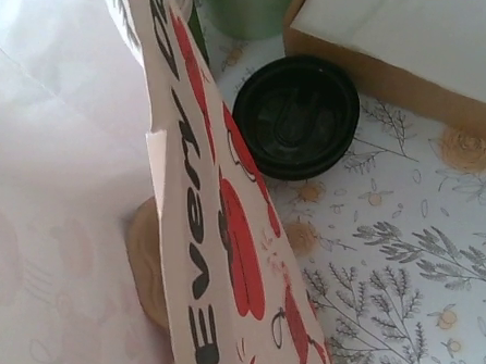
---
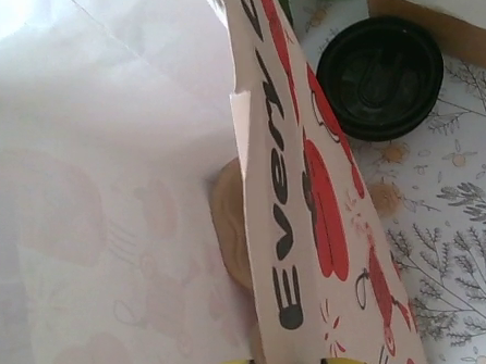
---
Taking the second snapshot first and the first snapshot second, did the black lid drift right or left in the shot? Left
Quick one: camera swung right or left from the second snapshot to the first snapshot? Right
